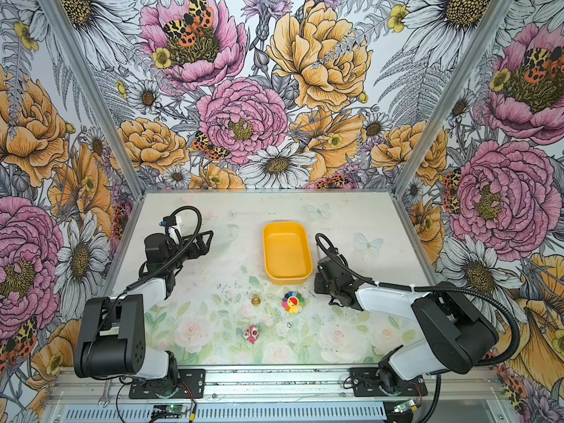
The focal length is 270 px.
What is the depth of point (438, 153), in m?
1.009
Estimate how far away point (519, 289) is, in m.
0.707
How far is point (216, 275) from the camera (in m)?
0.976
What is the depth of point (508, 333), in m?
0.737
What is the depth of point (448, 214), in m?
0.962
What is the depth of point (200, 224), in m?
0.699
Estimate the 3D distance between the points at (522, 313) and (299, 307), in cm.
57.6
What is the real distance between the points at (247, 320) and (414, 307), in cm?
52.4
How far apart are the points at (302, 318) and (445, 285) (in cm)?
47.2
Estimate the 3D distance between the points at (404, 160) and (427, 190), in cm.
16.2
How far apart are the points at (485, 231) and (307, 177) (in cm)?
65.9
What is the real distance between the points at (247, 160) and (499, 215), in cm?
85.5
